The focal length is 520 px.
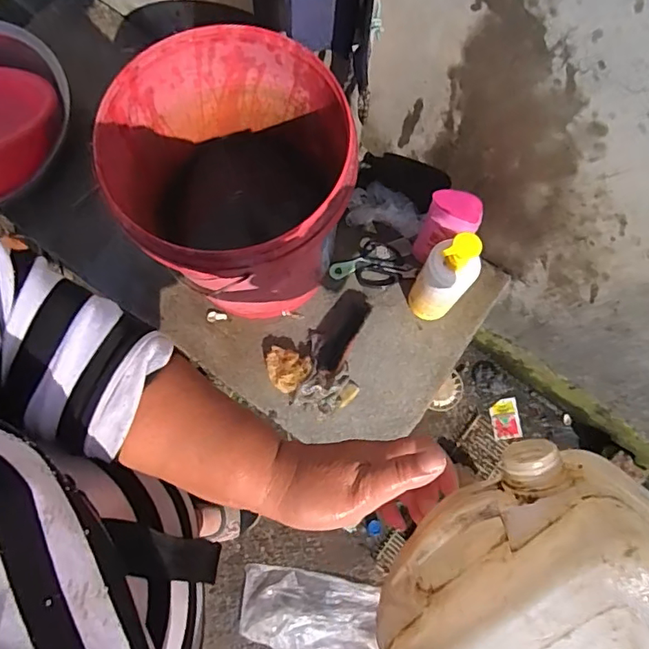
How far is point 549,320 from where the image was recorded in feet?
3.440

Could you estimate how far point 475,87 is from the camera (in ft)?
2.206

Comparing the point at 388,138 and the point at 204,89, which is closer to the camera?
the point at 204,89

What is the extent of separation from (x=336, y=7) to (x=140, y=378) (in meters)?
0.529

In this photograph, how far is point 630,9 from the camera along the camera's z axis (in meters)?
0.472

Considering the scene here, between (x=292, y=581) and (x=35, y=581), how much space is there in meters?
1.152

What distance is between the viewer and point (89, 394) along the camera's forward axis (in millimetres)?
314

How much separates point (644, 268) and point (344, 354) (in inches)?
18.69

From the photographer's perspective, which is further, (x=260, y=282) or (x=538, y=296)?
(x=538, y=296)

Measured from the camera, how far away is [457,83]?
27.06 inches

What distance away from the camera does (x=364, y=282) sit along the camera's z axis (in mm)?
985

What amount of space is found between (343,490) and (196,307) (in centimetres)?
70.6

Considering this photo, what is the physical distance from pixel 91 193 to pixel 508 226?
2.526ft

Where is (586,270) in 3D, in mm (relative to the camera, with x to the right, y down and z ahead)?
(422, -87, 839)

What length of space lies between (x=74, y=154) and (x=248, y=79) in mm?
475

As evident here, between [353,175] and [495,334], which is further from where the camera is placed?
[495,334]

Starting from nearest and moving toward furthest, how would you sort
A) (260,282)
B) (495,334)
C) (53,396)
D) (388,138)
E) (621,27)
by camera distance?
(53,396) < (621,27) < (260,282) < (388,138) < (495,334)

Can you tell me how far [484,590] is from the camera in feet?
0.997

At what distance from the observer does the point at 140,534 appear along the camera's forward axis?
33.7 cm

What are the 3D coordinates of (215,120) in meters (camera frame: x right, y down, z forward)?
(-0.172, -0.322, 0.826)

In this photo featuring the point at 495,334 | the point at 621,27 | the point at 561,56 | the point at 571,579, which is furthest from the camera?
the point at 495,334

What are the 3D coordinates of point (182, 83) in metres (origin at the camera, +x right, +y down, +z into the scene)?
(-0.198, -0.338, 0.731)

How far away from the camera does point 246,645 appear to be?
1235mm
